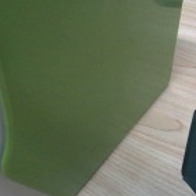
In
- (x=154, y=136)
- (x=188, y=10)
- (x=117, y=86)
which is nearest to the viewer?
(x=117, y=86)

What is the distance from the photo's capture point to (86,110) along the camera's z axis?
0.140 meters

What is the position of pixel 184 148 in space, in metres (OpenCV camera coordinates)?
(0.050, 0.030, 0.194)

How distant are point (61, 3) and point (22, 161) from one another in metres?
0.058

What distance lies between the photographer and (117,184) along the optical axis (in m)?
0.176

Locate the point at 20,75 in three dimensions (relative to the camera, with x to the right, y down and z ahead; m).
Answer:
(-0.024, -0.007, 0.093)

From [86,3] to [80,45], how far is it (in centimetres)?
1.5

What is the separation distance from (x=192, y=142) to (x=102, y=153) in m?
0.084

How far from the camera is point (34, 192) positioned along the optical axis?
0.141 meters

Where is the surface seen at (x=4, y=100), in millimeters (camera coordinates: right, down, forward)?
(-27, 1, 83)

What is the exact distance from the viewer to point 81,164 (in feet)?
0.515

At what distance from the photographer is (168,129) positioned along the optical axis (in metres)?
0.205

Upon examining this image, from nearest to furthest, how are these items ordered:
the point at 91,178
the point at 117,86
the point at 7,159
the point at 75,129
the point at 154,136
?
the point at 7,159 → the point at 75,129 → the point at 117,86 → the point at 91,178 → the point at 154,136

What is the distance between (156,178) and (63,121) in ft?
0.259

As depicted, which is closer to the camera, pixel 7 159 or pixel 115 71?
pixel 7 159

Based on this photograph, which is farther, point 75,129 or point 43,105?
point 75,129

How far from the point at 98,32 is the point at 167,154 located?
0.099 metres

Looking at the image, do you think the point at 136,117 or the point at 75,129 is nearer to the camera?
the point at 75,129

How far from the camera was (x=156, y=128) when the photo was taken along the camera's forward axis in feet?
0.676

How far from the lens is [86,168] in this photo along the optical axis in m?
0.165

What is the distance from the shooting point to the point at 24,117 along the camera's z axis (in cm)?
10.1

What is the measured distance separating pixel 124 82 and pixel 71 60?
5.5 centimetres

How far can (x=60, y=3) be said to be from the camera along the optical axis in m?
0.097
